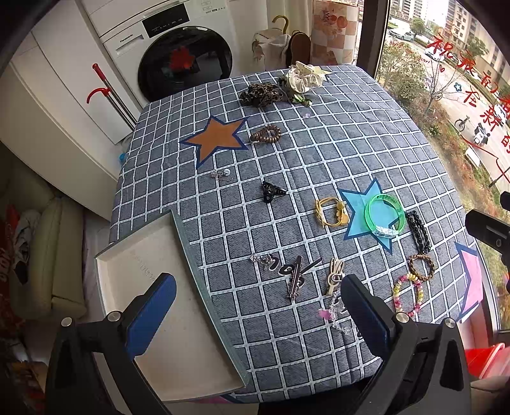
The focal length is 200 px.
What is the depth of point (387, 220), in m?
0.286
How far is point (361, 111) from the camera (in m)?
0.388
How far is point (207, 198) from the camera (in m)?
0.344
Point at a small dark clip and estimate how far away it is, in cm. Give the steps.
Location: (271, 191)
Opposite edges: (267, 203), (275, 185)
Apparent size = sqrt((275 - 267)^2 + (203 - 185)^2) = 20 px
Actual size ≈ 3.2 cm
Depth = focal length * actual size / apparent size = 200 * 3.2 / 20 = 32.0 cm
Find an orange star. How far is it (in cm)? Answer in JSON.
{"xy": [218, 136], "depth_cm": 40.1}
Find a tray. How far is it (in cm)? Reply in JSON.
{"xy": [190, 359], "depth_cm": 23.9}
